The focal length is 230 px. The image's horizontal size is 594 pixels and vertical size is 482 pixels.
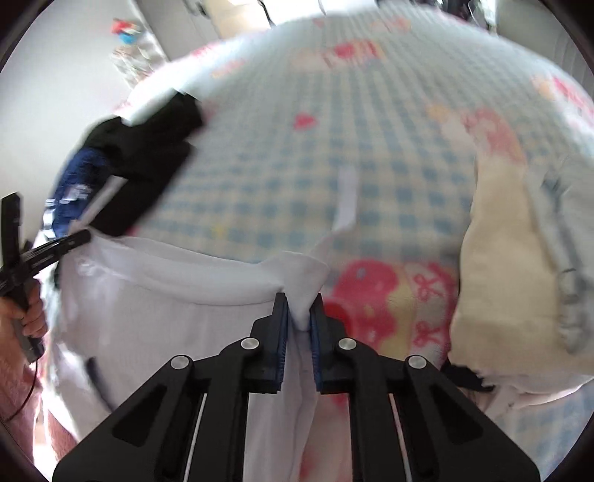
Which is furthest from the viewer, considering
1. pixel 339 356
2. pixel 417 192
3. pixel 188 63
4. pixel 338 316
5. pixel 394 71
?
pixel 188 63

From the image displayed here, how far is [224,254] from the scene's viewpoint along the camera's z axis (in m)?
0.201

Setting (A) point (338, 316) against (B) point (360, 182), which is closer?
(A) point (338, 316)

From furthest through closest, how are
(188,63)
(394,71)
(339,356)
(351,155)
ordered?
(188,63)
(394,71)
(351,155)
(339,356)

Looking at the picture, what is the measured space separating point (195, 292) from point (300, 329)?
10.4cm

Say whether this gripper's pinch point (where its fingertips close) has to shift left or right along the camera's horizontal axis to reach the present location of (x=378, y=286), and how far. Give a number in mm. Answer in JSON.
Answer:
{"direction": "right", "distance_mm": 59}

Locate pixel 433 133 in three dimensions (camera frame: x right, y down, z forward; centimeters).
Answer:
(16.3, -12.7, 21.0)

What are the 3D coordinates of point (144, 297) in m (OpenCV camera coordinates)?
(-0.154, 0.057, 0.193)

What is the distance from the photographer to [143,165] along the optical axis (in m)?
0.275

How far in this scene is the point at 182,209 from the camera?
252 millimetres

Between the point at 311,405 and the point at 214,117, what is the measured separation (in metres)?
0.449

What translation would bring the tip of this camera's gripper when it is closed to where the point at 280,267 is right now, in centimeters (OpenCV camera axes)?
(-1.1, -1.8, 3.3)

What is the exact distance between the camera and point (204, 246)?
0.212 metres

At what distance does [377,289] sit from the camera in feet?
0.502

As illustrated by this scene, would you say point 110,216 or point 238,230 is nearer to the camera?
point 238,230

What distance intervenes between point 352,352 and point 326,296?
8.4 centimetres

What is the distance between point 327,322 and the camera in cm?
9.7

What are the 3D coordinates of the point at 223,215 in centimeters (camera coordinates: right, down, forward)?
(-7.3, -2.7, 22.6)

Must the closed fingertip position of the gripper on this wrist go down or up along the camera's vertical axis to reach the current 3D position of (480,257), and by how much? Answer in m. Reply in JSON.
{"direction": "up", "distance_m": 0.028}

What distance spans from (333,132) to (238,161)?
12.1cm

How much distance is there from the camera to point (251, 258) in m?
0.191

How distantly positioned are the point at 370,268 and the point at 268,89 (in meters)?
0.386

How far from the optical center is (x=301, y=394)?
12.2 centimetres

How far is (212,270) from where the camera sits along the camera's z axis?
0.181 metres

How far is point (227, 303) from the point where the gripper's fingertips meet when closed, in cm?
6.7

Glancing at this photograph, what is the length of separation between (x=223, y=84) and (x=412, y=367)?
0.631 meters
